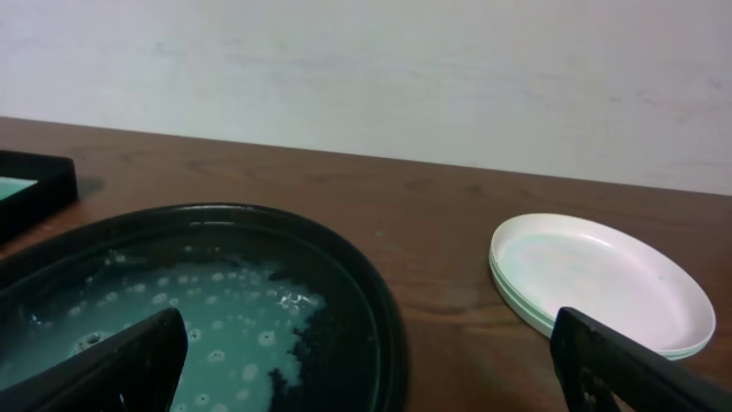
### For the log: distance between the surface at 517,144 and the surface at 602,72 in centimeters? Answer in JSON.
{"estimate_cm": 14.8}

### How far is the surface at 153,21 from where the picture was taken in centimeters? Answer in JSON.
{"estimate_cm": 55.4}

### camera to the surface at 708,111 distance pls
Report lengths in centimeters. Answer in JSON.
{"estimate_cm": 53.2}

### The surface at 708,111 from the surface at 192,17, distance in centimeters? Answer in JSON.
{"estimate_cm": 76.5}

